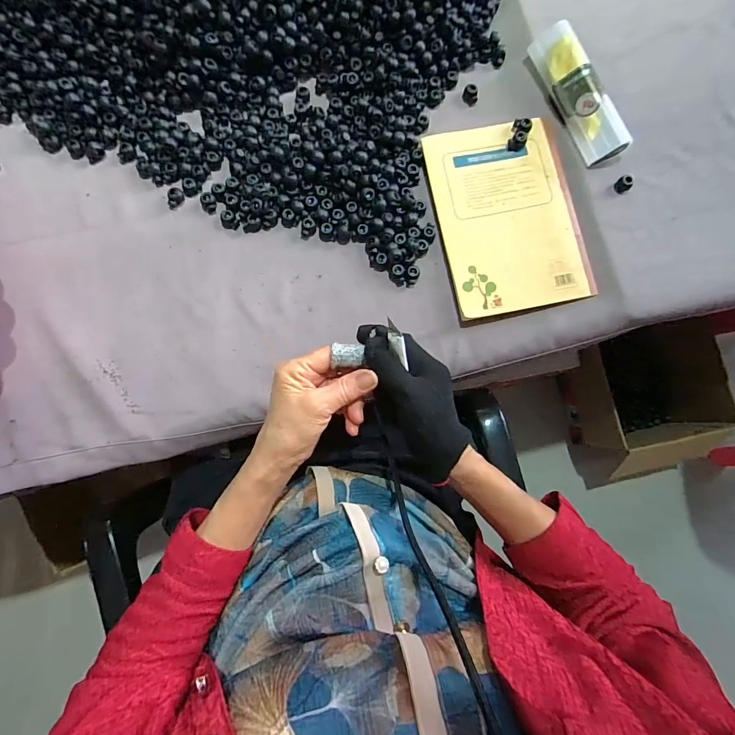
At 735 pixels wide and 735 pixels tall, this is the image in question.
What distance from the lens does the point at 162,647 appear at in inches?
11.75

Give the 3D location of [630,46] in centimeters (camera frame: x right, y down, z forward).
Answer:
(30.8, -37.6, 47.3)

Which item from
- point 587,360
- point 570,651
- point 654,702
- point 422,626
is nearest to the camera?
point 654,702

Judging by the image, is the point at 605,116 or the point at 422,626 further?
the point at 605,116

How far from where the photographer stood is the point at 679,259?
417mm

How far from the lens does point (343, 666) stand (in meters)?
0.245

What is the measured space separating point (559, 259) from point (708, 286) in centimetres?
15.4

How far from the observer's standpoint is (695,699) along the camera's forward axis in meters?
0.245

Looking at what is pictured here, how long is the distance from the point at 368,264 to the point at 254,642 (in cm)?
34.7

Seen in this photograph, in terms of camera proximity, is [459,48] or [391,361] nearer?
[391,361]

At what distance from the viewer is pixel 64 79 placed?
428 millimetres

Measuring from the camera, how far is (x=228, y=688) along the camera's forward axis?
0.839 ft

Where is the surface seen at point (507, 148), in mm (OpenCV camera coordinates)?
(153, -239, 440)

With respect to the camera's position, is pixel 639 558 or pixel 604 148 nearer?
pixel 604 148

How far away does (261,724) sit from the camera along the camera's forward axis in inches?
8.35

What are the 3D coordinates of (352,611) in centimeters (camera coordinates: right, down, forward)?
(-1.1, 18.1, 29.9)

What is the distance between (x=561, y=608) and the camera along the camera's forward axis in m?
0.344

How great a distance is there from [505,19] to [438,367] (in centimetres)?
43.2

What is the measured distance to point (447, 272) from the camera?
431 mm

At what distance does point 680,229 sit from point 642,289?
76 millimetres

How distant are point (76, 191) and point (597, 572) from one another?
62.5 cm

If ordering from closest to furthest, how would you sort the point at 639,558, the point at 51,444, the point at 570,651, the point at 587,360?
the point at 570,651, the point at 51,444, the point at 587,360, the point at 639,558
